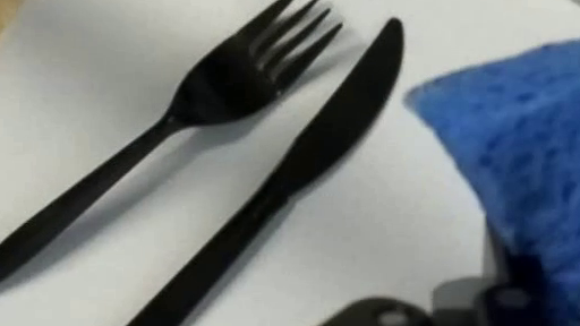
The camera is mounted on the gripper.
Operator: Could you estimate how far point (x=406, y=238) is from the camera?
Robot: 25.6cm
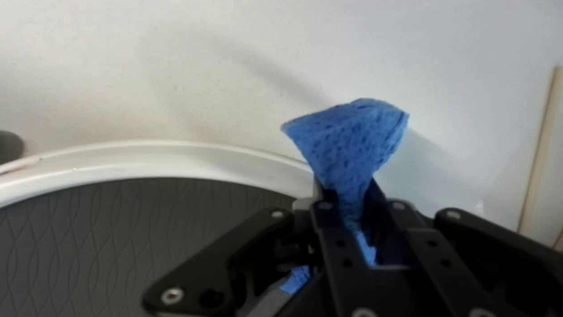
Operator: Could you estimate how far the blue sponge at (x=348, y=144) is from the camera?
Robot: 13.9cm
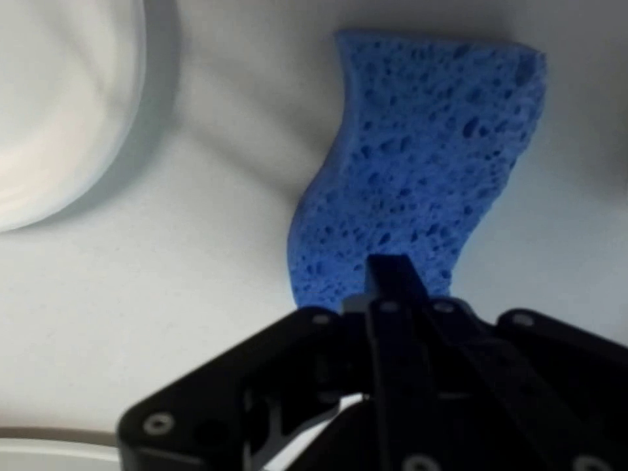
Operator: Could you estimate how far point (x=441, y=243) is from the camera?
Robot: 18.5cm
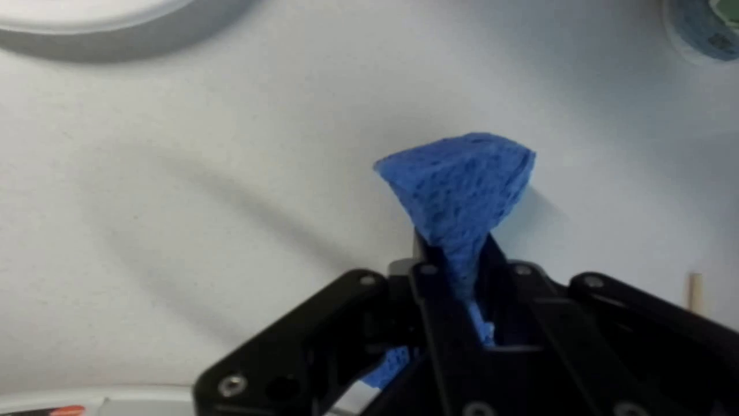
Operator: Could you estimate how far point (x=672, y=120) is from the camera?
Robot: 22.0cm
